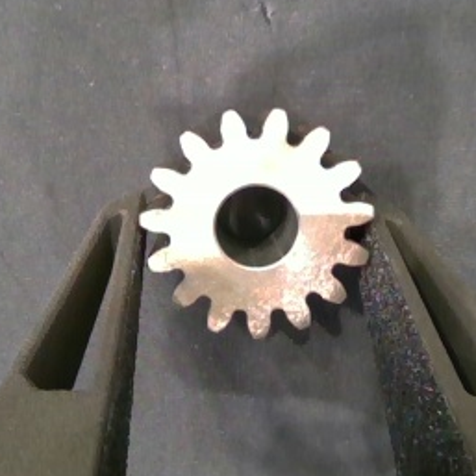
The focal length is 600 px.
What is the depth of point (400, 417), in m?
0.096
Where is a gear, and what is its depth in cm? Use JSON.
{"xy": [258, 221], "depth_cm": 12.6}
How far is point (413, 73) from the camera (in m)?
0.124
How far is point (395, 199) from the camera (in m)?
0.129
